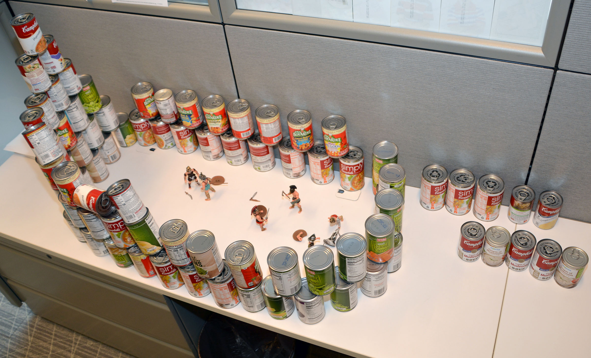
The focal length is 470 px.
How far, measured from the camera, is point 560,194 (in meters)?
1.51

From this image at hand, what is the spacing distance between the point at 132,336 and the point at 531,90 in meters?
1.75

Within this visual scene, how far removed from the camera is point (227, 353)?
179cm

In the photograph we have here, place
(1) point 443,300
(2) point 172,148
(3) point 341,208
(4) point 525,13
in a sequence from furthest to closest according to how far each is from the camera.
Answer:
1. (2) point 172,148
2. (3) point 341,208
3. (1) point 443,300
4. (4) point 525,13

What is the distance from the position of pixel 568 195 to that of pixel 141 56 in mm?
1599

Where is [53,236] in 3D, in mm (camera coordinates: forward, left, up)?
(1730, 899, -213)

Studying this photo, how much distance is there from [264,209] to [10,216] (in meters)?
1.00

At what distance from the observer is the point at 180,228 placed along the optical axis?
1.39 m

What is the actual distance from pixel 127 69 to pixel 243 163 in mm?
605

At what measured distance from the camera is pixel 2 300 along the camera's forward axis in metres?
2.45

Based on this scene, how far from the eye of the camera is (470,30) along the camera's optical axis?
1270mm

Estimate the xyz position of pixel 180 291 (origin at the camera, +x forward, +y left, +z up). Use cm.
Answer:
(154, 38, -37)

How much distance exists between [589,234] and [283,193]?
102 cm

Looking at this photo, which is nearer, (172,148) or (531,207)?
(531,207)

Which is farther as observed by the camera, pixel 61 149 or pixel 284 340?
pixel 284 340

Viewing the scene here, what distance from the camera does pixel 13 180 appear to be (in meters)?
1.96

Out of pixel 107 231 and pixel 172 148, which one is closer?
pixel 107 231

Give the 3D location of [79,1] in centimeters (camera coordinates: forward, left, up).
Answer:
(173, 80, 66)

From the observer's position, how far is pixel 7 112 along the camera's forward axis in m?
2.06

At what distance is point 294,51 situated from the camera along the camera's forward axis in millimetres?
1527

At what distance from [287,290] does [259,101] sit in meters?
0.76

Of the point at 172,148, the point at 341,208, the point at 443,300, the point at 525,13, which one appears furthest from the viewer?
the point at 172,148

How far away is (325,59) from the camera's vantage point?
1.50 meters
